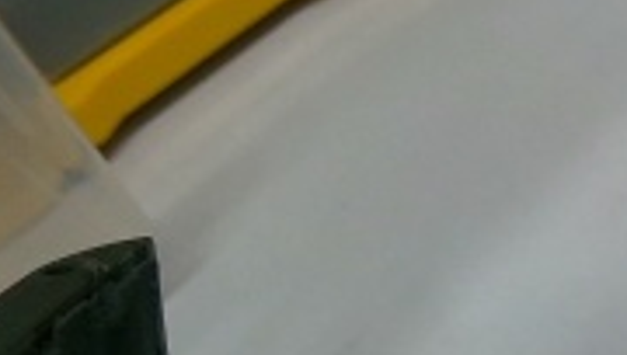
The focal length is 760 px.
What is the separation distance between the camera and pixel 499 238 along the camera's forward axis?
0.178 meters

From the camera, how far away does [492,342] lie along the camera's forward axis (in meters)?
0.158

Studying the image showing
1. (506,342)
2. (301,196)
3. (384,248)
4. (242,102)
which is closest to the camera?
(506,342)

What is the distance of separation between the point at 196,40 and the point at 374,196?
91mm

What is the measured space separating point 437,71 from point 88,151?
10.7cm

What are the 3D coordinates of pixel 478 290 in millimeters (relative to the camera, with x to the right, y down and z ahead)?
(38, 26, 169)

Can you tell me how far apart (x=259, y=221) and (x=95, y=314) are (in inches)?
5.15

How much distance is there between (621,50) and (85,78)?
0.159 m

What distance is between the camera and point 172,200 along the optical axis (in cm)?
23.1

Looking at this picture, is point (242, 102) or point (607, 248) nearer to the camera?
point (607, 248)

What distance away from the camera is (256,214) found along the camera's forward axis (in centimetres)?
21.4

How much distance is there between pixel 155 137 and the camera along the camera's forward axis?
256 millimetres

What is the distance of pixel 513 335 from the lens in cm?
15.7

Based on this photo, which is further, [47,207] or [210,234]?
[210,234]

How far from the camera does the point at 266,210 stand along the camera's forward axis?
214mm

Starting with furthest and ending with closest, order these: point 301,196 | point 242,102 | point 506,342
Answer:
point 242,102, point 301,196, point 506,342

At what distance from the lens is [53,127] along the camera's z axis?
166 mm

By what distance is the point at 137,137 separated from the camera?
0.851ft

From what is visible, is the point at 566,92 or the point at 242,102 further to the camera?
the point at 242,102

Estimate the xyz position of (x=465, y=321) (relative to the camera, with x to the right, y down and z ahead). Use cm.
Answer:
(3.4, 3.2, 16.4)

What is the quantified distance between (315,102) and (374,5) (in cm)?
5.1

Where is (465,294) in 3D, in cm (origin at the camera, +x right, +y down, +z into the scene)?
(3.5, 2.7, 17.0)

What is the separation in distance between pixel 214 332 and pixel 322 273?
0.029 metres
